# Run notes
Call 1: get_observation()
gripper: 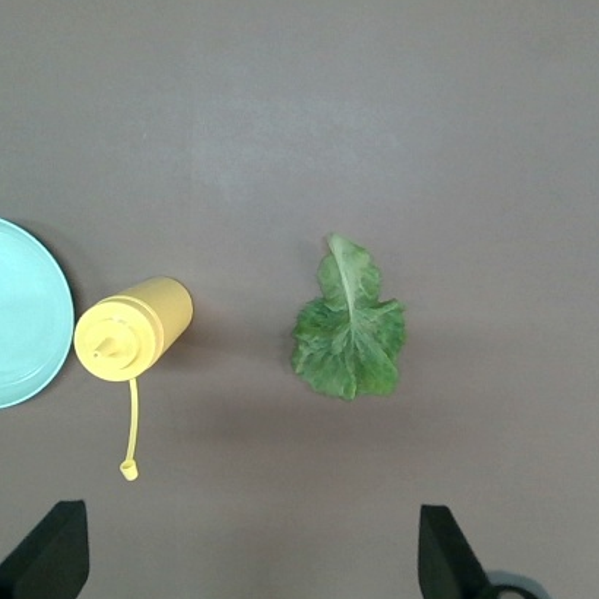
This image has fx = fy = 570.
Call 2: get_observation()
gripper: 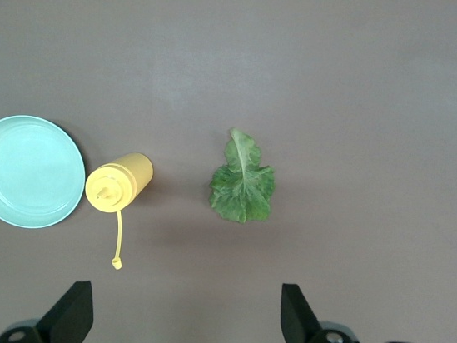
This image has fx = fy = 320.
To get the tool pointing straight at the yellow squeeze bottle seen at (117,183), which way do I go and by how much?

Approximately 10.6 centimeters to the left and 1.9 centimeters up.

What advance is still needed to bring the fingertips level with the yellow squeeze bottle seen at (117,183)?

25.3 centimeters forward.

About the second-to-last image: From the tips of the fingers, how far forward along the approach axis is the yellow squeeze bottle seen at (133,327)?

Roughly 25.7 centimeters.

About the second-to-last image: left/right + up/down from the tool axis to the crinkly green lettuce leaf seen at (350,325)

That's 6.9 centimeters to the right and 0.2 centimeters up.

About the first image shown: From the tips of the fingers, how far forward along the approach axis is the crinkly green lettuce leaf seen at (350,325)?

I'd say 40.5 centimeters.

